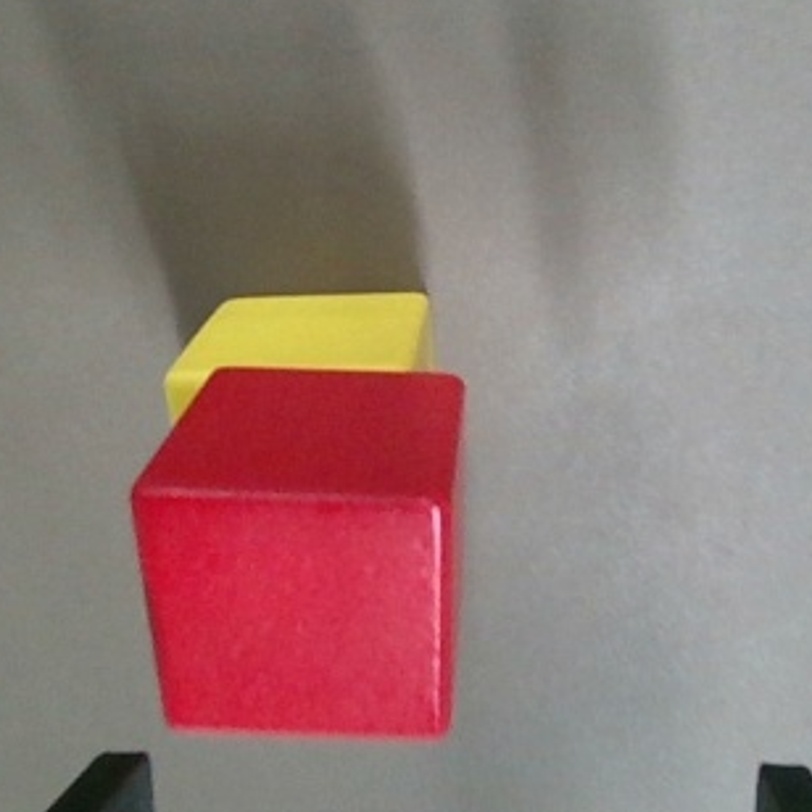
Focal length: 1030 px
| nearest to cam (the red block at (296, 549)|the yellow block at (309, 330)) | red block |
| the red block at (296, 549) width, estimated (centimetres) | 5.0 |
